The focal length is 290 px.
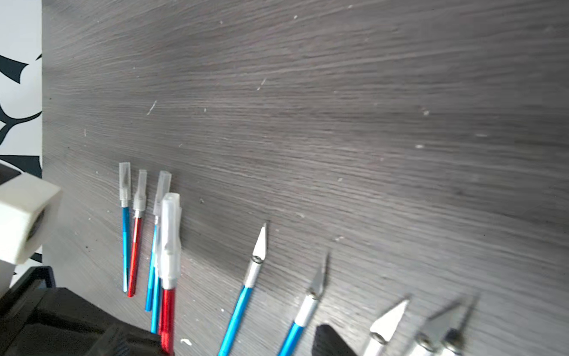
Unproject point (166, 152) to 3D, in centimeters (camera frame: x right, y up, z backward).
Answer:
(-11.5, 2.3, -26.4)

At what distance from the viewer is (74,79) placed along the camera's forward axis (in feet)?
1.285

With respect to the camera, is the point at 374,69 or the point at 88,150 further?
the point at 88,150

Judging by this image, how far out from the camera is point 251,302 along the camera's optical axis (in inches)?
8.41

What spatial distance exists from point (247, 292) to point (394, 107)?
0.476 feet

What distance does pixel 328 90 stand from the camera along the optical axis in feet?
0.561

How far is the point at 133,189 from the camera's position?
0.295 metres

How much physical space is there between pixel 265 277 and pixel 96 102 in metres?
0.321

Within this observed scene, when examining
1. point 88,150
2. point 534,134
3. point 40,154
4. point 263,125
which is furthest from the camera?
point 40,154

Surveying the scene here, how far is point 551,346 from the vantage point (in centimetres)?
13.0

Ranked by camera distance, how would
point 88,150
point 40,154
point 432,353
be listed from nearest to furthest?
point 432,353 < point 88,150 < point 40,154

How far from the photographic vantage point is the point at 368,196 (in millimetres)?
163

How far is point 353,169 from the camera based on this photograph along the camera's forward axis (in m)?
0.166

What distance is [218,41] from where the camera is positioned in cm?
21.8

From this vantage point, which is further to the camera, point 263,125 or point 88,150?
point 88,150

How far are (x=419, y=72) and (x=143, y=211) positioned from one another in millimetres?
260

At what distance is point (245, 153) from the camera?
0.685 feet

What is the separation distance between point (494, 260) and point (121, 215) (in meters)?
0.331

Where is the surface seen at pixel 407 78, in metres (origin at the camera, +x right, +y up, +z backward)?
(0.056, 0.044, -0.149)

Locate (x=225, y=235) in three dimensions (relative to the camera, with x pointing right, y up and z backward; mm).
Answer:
(-48, -43, -226)

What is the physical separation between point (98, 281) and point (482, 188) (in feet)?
1.387

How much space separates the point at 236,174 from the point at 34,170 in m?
0.600

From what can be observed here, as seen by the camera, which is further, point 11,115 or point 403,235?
point 11,115
